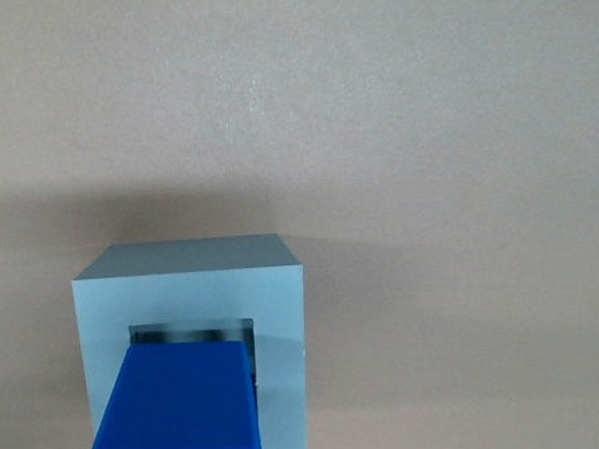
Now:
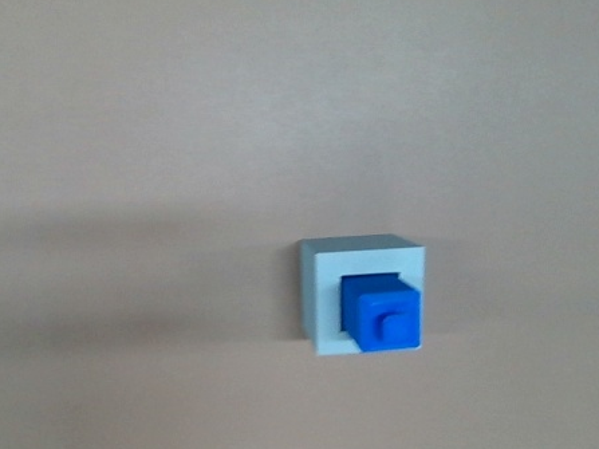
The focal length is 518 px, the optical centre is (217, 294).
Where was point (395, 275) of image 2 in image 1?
[242, 329]
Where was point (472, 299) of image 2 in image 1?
[418, 349]
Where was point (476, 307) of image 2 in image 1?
[426, 362]
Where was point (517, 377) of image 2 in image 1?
out of view
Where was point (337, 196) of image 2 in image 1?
[165, 165]
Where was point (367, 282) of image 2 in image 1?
[167, 345]
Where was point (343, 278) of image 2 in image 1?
[134, 334]
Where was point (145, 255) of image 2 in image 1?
out of view
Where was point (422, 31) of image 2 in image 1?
out of view
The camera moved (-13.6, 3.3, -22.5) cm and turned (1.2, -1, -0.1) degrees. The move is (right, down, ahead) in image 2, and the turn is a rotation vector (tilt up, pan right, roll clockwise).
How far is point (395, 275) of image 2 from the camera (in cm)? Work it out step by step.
Match in image 1: (242, 329)
Lens distortion: small
Without the rotation = (242, 329) rotated by (-1.2, 1, 0.1) degrees = (251, 340)
Shift in x = 251 - 395 = -144 px
Pixels from centre = 251 - 217 = 34 px
Depth = (focal length · move right - pixels from centre · move ahead) / shift = (518 · (-13.6) - 34 · (-22.5)) / (-144) = (-7044.8 - (-765)) / (-144) = -6279.8 / (-144) = 43.6 cm
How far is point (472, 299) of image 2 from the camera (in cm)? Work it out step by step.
Match in image 1: (418, 349)
Lens distortion: small
Without the rotation = (418, 349) rotated by (-1.2, 1, 0.1) degrees = (429, 361)
Shift in y = 361 - 299 = 62 px
Pixels from centre = 361 - 294 = 67 px
Depth = (focal length · move down - pixels from centre · move ahead) / shift = (518 · 3.3 - 67 · (-22.5)) / 62 = (1709.4 - (-1507.5)) / 62 = 3216.9 / 62 = 51.9 cm
